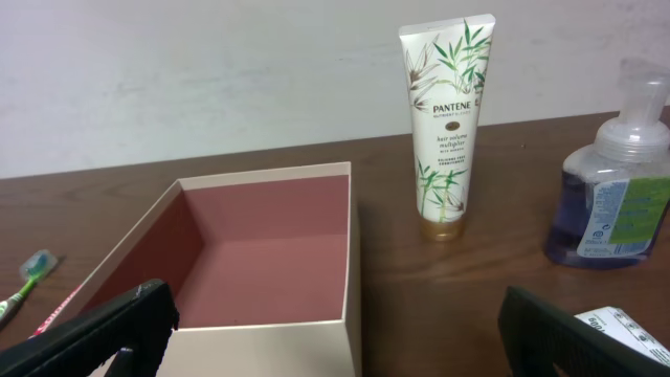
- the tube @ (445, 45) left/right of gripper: right
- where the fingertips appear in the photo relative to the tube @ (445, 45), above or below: below
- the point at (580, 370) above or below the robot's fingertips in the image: below
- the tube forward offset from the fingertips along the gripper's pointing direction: 22.0 cm
